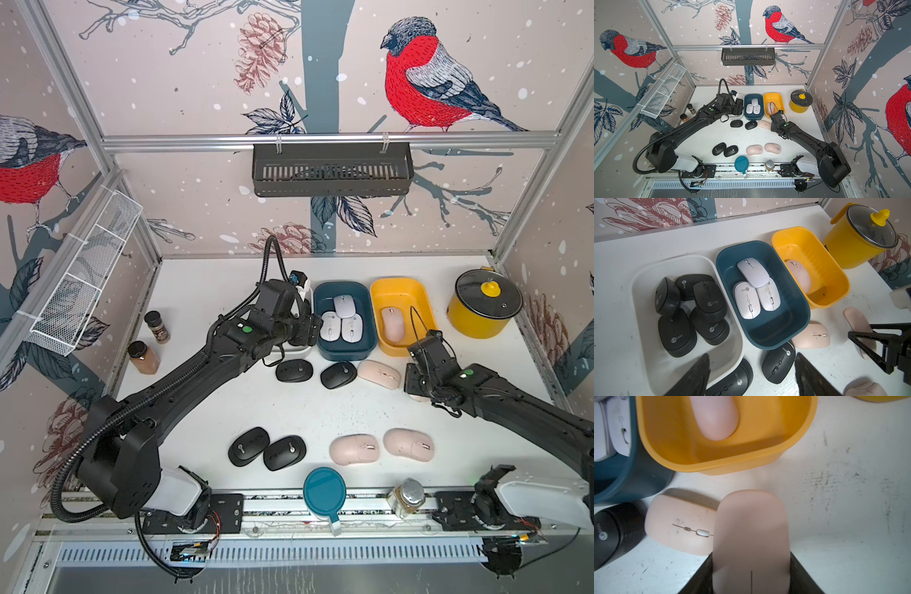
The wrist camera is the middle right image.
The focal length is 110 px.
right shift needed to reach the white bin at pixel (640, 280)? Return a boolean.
false

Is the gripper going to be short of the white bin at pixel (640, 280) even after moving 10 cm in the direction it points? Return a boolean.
true

